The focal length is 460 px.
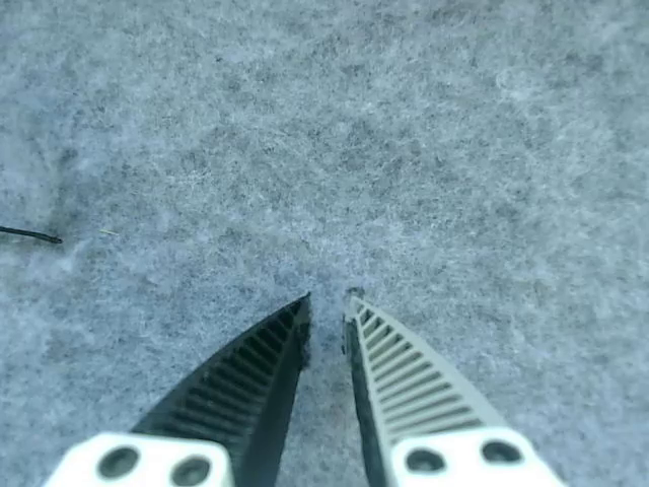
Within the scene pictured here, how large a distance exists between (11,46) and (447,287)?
160 mm

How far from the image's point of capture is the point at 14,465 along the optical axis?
0.14m

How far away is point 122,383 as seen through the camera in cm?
14.0

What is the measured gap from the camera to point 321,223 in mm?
135

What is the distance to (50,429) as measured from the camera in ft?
0.47

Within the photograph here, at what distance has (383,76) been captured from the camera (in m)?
0.14

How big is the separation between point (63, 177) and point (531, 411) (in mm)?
156

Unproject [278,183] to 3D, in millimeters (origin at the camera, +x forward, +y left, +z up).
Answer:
(137, 14, 18)

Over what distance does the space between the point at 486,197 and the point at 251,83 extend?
0.08 meters

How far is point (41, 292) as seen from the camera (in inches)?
5.69

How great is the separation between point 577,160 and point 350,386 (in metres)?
0.09

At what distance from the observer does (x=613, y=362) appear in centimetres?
12.5

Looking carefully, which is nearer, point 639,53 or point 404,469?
point 404,469

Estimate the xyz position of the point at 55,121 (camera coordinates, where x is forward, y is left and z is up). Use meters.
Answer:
(0.147, 0.086, 0.039)

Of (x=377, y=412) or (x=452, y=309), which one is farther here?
(x=452, y=309)

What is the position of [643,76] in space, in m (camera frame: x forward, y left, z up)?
(0.127, -0.089, 0.046)

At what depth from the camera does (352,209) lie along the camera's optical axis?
134mm

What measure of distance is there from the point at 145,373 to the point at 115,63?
97 mm

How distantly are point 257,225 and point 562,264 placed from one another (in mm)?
87

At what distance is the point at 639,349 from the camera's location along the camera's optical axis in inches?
4.88

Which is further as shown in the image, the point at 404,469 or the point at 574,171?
the point at 574,171
